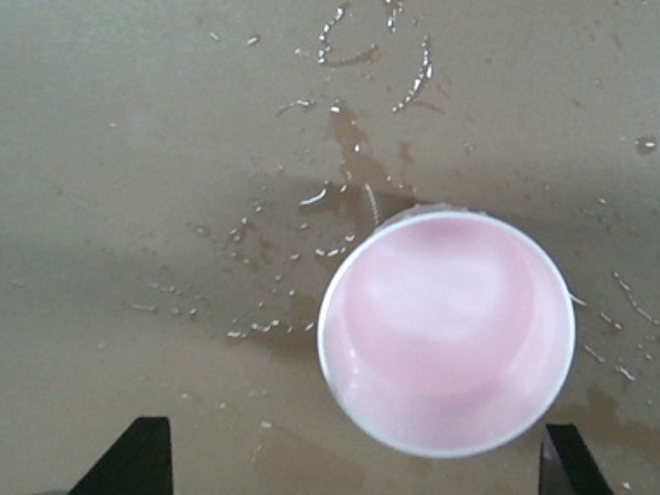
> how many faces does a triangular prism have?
five faces
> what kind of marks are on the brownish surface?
it has scattered shiny droplets and darker damp-looking patches.
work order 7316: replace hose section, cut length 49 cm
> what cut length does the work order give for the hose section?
49 cm
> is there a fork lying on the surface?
no, there isn't one
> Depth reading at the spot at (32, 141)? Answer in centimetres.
Roughly 28.1 cm.
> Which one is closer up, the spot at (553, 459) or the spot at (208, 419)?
The spot at (553, 459).
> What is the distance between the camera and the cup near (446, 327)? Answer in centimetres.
Roughly 27.2 cm.
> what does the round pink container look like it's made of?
it looks like it's made of smooth plastic.
